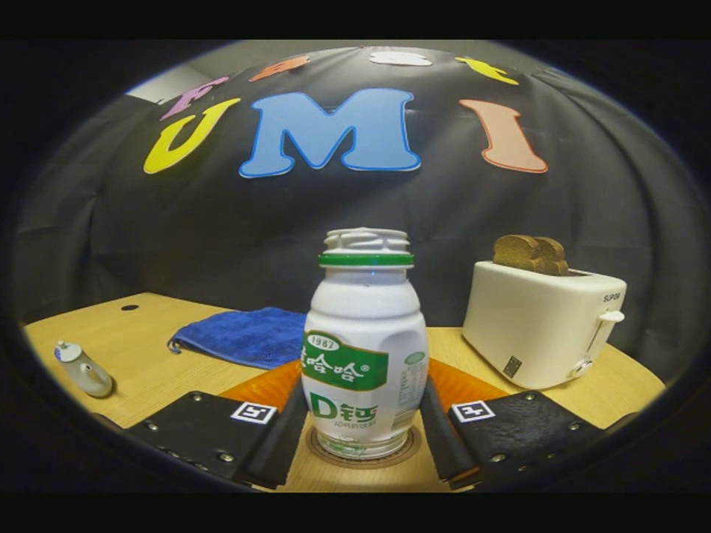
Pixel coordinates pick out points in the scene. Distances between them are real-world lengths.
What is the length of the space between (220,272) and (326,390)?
0.448m

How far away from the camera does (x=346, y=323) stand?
81mm

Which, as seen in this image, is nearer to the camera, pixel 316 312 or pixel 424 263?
pixel 316 312

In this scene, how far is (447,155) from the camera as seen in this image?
0.332 m

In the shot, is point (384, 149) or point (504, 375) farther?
point (384, 149)

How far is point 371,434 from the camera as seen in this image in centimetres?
8.2

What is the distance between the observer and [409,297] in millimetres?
90

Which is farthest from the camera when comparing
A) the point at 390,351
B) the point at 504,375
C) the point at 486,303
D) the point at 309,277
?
the point at 309,277

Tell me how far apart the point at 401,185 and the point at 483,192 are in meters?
0.157

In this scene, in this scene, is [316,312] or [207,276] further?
[207,276]

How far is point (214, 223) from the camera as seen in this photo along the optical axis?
1.328ft

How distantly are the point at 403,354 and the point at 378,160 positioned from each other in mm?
370

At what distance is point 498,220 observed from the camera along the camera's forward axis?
344mm

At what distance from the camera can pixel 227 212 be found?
396 mm

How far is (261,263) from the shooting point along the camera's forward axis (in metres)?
0.410

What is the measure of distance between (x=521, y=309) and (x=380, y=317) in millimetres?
226

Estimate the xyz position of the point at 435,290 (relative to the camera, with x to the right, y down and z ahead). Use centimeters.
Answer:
(14.4, 4.6, 38.1)

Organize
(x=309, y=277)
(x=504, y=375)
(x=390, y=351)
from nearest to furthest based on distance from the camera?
(x=390, y=351) → (x=504, y=375) → (x=309, y=277)

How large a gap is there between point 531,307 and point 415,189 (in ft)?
0.911

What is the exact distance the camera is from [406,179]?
0.352m

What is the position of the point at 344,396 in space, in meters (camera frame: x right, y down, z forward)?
(-0.004, 0.062, 0.080)

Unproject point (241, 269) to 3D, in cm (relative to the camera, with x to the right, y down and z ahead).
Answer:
(-23.4, 0.2, 41.8)

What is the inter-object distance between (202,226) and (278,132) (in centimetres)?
28.5
